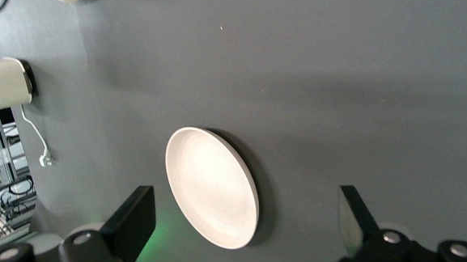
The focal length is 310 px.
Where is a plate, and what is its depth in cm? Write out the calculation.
Location: (212, 185)
Opposite edges: (183, 128), (243, 247)
Size in pixels = sqrt((243 - 183)^2 + (247 - 128)^2) = 133 px
Actual size: about 19.7 cm
Depth = focal length * actual size / size in pixels = 310 * 19.7 / 133 = 45.9 cm
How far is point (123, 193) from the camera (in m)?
0.732
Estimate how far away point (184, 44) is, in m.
0.466
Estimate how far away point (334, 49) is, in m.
0.323
